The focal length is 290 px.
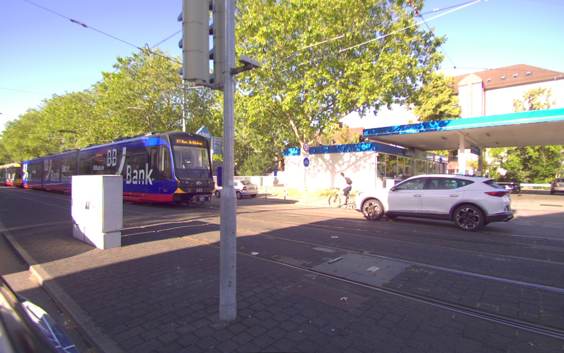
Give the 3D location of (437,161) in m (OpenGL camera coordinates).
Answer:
(20.86, 1.80, -38.15)

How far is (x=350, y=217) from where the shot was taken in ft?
33.5

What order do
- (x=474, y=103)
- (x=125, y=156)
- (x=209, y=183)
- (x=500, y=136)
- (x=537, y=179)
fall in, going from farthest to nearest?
(x=474, y=103), (x=537, y=179), (x=500, y=136), (x=125, y=156), (x=209, y=183)

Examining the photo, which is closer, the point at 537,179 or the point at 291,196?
the point at 291,196

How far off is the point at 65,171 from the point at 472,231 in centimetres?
2618

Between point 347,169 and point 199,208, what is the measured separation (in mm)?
15440

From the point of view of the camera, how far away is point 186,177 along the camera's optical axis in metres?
12.1

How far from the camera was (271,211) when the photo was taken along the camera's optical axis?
1200 cm

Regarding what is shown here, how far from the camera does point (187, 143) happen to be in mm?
12426

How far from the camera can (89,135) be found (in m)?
39.8

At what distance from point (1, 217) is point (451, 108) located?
56307mm

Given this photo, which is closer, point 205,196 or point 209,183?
point 209,183

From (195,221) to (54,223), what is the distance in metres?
4.20

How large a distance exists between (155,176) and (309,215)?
696 cm

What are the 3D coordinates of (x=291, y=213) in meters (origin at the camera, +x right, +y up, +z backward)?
(0.54, -1.43, -11.45)

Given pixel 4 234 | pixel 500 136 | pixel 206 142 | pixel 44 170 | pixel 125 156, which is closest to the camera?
pixel 4 234

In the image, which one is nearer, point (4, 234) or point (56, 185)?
point (4, 234)

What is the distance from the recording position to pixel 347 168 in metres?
25.2

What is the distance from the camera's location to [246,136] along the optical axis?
5545cm

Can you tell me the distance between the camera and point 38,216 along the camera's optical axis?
10525 mm

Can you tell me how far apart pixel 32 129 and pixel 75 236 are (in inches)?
3218

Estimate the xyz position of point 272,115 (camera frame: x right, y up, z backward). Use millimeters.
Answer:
(-440, 4624, -23099)

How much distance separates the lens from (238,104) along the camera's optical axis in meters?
2.96
